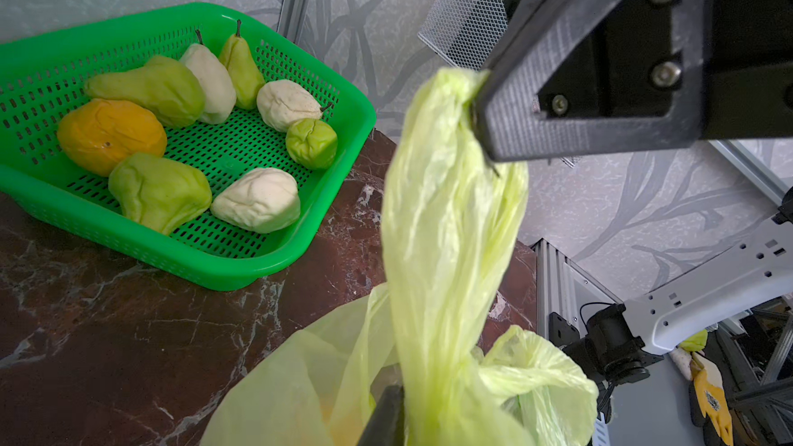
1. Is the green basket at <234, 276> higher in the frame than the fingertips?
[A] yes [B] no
[A]
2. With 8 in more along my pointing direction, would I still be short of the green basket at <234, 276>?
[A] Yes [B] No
[B]
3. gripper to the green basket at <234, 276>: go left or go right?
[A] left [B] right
[A]
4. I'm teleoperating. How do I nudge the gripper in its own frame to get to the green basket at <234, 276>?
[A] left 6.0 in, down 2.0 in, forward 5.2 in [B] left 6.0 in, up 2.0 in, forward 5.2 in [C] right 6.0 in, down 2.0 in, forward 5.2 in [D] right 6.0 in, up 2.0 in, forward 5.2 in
[A]
